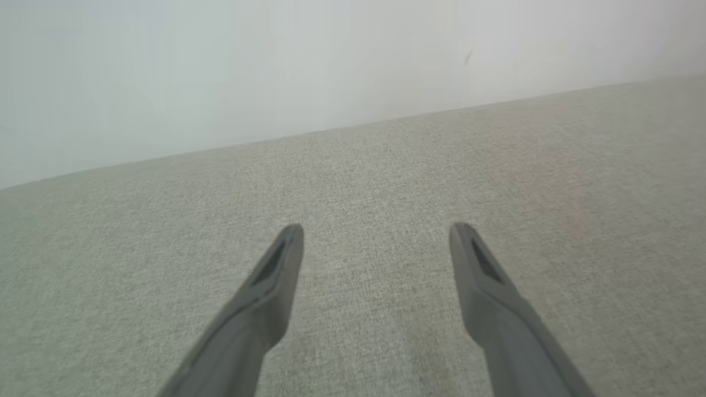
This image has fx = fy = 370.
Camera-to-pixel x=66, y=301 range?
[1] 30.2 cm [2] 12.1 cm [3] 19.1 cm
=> 3
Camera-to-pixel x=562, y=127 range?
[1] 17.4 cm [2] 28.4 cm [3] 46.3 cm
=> 2
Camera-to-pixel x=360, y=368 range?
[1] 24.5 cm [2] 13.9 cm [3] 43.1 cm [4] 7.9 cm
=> 2
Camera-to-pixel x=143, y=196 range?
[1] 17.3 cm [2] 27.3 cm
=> 2
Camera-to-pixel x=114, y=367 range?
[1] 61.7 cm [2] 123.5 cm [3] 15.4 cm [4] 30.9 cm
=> 3
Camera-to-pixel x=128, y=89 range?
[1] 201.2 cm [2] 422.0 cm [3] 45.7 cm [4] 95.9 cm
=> 3
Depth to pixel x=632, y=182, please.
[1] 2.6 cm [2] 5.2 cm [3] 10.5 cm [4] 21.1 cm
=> 4
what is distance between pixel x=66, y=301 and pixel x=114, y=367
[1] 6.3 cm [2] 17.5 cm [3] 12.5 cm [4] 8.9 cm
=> 1
